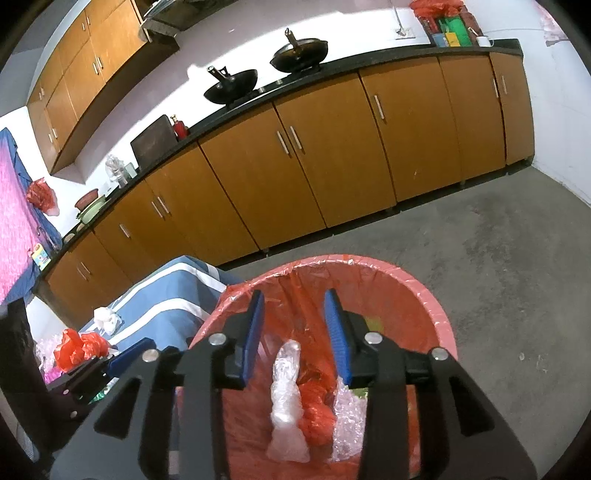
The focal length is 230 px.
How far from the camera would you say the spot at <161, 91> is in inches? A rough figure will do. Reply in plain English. Maybe 46 inches.
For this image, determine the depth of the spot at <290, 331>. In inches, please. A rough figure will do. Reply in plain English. I'd estimate 13 inches.
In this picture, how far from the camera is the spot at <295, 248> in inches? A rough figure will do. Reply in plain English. That's 49 inches.
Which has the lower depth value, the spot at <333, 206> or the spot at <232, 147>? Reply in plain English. Looks like the spot at <232, 147>.
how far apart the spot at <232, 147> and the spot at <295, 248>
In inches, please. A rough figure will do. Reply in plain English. Roughly 25 inches.
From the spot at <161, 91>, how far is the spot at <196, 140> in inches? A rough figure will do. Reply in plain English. Around 34 inches.
